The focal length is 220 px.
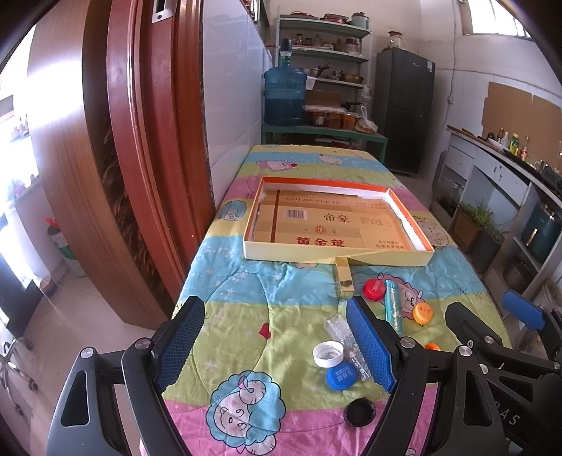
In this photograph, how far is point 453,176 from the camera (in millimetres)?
1216

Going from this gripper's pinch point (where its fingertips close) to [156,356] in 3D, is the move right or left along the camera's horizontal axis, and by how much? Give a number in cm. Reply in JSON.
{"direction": "left", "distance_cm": 4.4}

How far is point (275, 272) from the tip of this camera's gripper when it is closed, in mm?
159

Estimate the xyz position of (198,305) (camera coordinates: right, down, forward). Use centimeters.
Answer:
(-4.2, 3.5, 10.6)

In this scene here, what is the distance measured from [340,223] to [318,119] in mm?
1115

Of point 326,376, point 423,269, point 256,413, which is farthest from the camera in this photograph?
point 423,269

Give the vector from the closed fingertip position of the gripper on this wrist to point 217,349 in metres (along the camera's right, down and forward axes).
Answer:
(-0.063, 0.081, 0.070)

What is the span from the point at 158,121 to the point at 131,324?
83.9cm

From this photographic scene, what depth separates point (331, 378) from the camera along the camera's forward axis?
17.2 centimetres

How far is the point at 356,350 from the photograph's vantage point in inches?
7.33

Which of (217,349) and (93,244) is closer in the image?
(217,349)

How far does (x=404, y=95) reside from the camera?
158.7 centimetres

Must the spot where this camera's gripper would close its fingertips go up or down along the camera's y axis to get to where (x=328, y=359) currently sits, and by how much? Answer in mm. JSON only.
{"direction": "down", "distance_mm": 84}

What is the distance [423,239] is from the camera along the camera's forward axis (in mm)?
313

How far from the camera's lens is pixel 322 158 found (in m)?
0.701

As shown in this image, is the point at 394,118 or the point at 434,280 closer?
the point at 434,280

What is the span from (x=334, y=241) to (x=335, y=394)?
0.769 feet

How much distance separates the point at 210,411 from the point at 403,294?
275 mm

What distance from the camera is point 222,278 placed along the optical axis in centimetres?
28.2

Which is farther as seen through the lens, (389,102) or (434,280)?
(389,102)

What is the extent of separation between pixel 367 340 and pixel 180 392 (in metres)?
0.187

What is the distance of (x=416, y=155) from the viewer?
6.550 ft

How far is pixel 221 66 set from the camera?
0.362m

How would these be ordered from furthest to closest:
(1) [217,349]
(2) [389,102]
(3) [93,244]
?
(2) [389,102]
(3) [93,244]
(1) [217,349]

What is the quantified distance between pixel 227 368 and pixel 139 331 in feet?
2.545

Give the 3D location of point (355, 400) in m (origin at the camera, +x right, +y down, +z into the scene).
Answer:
(0.073, 0.150, 0.152)

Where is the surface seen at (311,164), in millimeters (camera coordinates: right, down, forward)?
(106, -237, 644)
